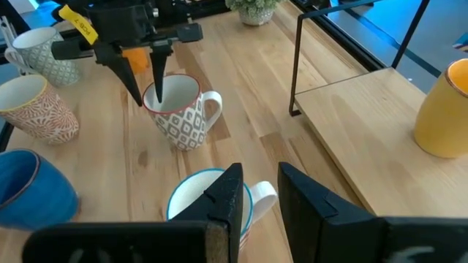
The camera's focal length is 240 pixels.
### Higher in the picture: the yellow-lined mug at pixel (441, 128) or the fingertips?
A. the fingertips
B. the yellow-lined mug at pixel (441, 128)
B. the yellow-lined mug at pixel (441, 128)

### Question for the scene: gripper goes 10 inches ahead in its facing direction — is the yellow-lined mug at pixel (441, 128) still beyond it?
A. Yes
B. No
B. No

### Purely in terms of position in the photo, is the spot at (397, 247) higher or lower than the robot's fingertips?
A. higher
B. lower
B. lower

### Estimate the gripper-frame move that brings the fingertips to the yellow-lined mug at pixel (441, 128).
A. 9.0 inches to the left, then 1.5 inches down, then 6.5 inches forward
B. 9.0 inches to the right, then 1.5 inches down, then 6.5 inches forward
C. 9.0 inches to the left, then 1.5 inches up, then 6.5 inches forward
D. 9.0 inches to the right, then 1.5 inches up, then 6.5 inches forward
B. 9.0 inches to the right, then 1.5 inches down, then 6.5 inches forward

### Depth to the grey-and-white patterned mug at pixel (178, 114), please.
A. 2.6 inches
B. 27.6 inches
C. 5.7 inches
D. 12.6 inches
D. 12.6 inches

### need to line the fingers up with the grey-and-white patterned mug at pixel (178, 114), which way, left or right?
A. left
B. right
A. left

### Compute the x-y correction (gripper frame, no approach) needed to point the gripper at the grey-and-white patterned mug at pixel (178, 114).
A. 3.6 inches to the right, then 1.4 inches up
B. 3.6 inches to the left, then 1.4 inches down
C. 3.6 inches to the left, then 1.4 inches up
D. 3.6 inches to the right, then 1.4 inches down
B. 3.6 inches to the left, then 1.4 inches down

